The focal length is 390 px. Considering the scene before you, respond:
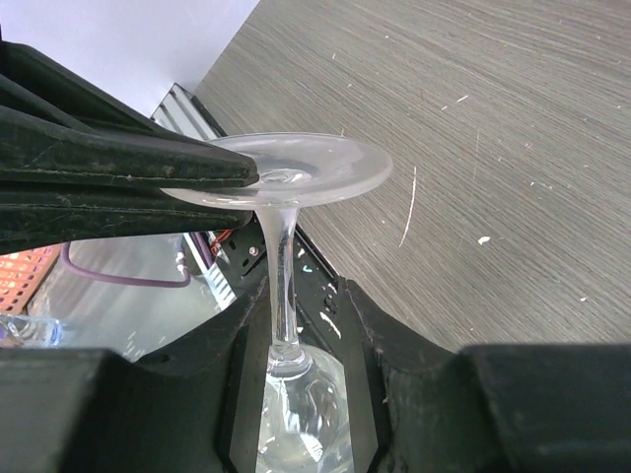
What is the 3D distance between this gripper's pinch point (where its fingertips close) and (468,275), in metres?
0.21

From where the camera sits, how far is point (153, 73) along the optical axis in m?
0.64

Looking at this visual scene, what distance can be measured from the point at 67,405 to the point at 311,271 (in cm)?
37.3

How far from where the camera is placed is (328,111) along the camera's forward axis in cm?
44.9

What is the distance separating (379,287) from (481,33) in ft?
0.85

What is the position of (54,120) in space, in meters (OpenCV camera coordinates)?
(-0.056, -0.026, 0.084)

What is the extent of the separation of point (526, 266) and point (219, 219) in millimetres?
270

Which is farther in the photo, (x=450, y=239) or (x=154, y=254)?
(x=154, y=254)

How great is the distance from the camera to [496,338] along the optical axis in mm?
290

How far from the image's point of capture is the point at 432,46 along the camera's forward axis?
0.39 meters

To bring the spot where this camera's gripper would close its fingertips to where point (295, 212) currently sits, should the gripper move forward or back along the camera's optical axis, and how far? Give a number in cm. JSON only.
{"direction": "back", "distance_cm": 3.0}

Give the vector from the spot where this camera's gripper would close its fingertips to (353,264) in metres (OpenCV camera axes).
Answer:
(0.044, 0.005, 0.228)

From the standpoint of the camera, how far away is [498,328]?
0.29 metres

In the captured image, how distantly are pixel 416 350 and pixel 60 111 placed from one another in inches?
3.65

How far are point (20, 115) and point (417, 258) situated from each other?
31.3 centimetres

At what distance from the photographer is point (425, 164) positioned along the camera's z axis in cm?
36.2

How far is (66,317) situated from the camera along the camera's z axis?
2.216 ft

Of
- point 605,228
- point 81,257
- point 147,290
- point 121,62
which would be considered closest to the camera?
point 605,228

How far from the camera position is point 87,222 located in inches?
3.17

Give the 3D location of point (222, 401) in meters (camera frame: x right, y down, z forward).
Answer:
(-0.014, 0.026, 0.063)

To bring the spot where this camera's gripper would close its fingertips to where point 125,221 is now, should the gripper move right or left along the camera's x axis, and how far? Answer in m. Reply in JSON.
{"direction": "left", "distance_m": 0.038}

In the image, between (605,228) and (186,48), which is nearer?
(605,228)

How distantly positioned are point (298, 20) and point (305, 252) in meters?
0.33

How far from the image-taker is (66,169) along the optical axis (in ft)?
0.24

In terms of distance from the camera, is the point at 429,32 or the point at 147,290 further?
the point at 147,290

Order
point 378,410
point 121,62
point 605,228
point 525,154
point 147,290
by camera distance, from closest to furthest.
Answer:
point 378,410
point 605,228
point 525,154
point 147,290
point 121,62

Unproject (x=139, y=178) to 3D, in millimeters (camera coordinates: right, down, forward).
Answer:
(-36, -13, 82)
